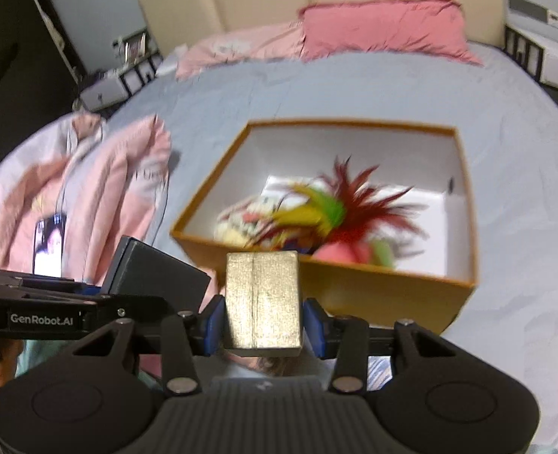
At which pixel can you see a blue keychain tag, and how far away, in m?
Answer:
No blue keychain tag in view, so I can't say.
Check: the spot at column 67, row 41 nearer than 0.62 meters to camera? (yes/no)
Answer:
No
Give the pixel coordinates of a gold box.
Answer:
column 263, row 299
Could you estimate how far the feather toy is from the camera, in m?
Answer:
About 0.297 meters
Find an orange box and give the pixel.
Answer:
column 384, row 296
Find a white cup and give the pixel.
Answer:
I can't tell, because I don't see any white cup.
